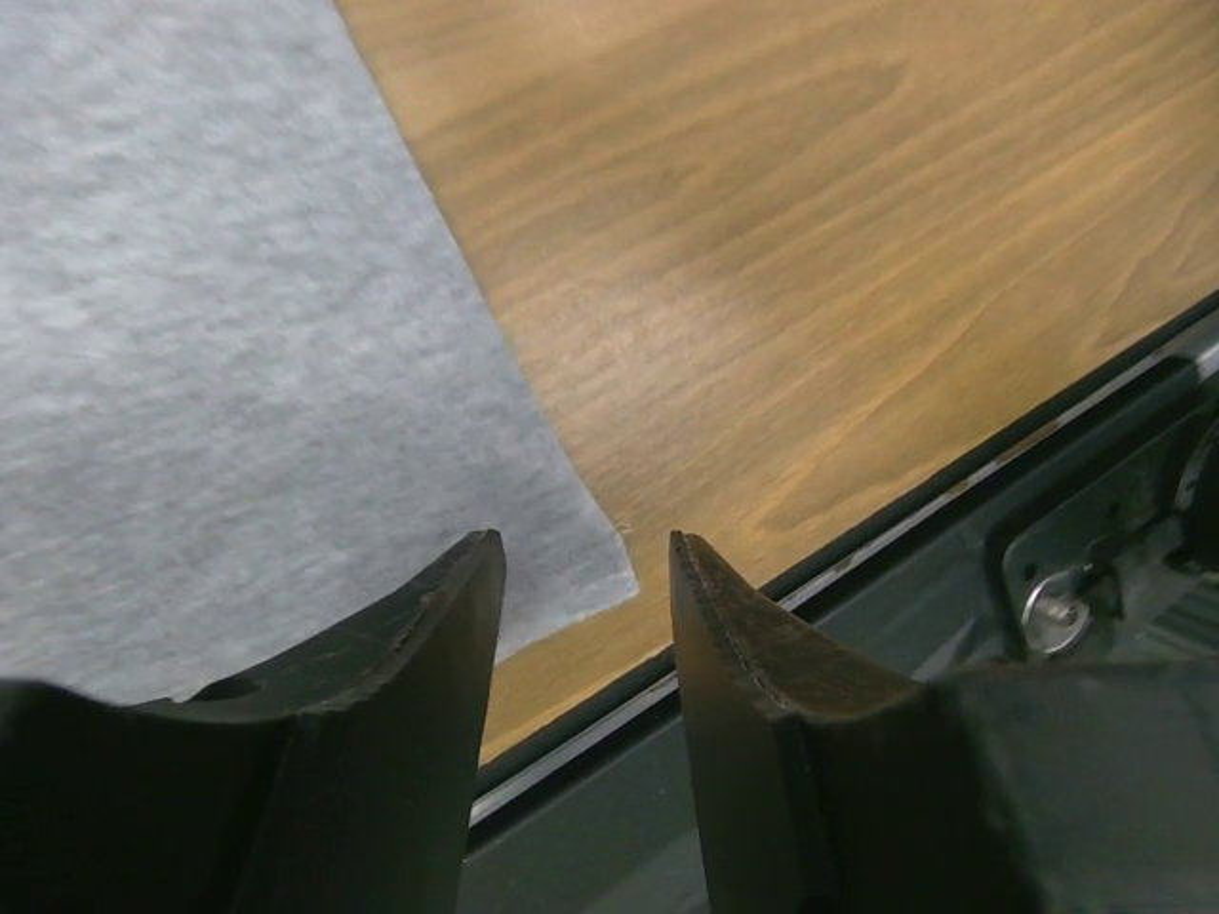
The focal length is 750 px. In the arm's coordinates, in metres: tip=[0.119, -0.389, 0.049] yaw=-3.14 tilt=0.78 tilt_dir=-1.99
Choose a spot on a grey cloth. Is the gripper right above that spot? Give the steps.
Grey cloth: pixel (269, 400)
Where the gripper would land: (534, 508)
Error right in the image ≈ -0.057 m
Error up in the image ≈ 0.029 m
Image right, in the arm's axes = (cos(yaw), sin(yaw)) = (cos(-3.14), sin(-3.14)) = (-1.000, -0.002)
Image up, in the arm's axes = (-sin(yaw), cos(yaw)) = (0.002, -1.000)
Move = error right · image right + error up · image up = -0.057 · (-1.000, -0.002) + 0.029 · (0.002, -1.000) = (0.057, -0.029) m
Target = tip + move = (0.119, -0.389) + (0.057, -0.029) = (0.176, -0.418) m
Distance to move = √(0.057² + (-0.029)²) = 0.064 m
Lined up (within 0.02 m)? 0.064 ≥ 0.02, so no
